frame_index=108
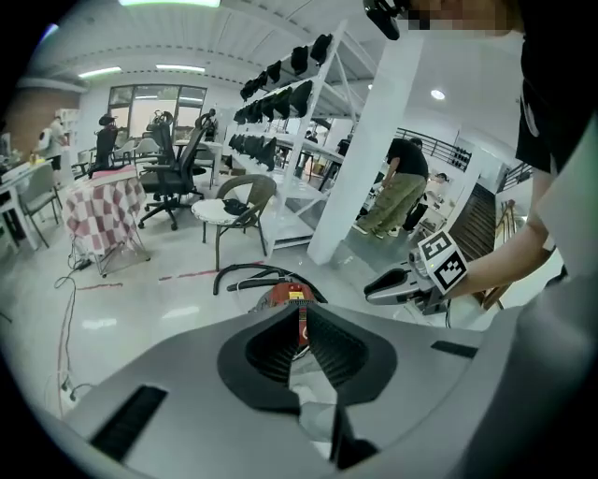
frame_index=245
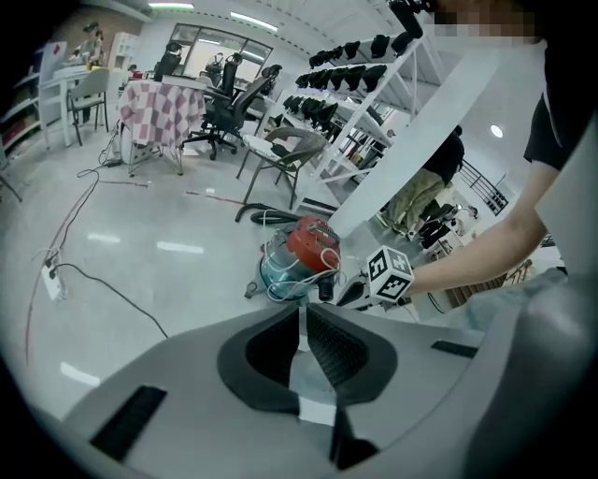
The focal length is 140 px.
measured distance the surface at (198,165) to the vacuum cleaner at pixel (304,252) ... 132 cm.
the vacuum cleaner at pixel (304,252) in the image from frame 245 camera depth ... 49 cm.
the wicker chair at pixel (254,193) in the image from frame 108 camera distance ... 112 cm.
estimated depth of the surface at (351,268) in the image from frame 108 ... 132 cm.
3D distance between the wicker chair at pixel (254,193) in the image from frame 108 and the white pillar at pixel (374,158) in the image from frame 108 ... 100 cm.
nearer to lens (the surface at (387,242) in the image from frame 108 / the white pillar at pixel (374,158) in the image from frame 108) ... The white pillar at pixel (374,158) in the image from frame 108.
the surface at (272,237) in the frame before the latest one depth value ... 121 cm.
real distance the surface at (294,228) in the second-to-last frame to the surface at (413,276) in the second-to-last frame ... 137 cm.
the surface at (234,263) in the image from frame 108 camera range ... 111 cm.
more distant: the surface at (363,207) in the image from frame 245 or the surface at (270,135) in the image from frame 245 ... The surface at (363,207) in the image from frame 245.
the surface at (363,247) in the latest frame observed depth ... 135 cm.
